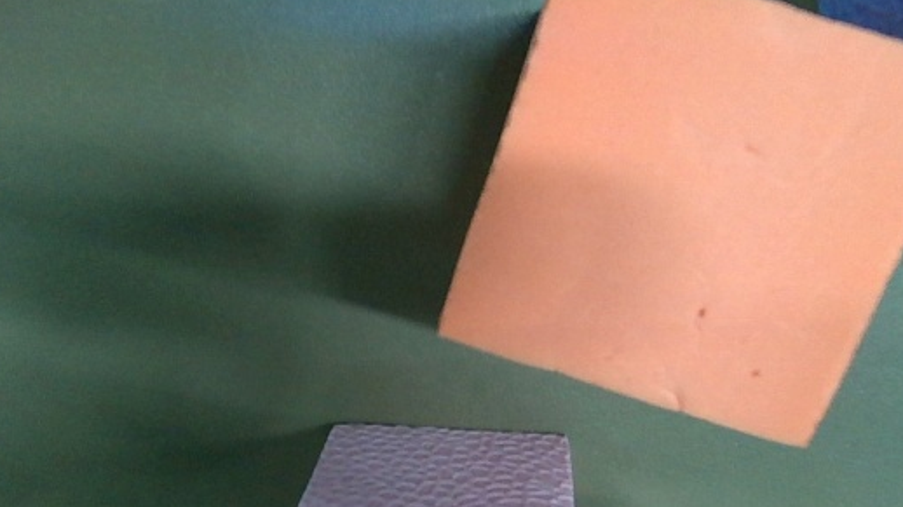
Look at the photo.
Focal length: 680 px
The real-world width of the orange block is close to 0.06 m.
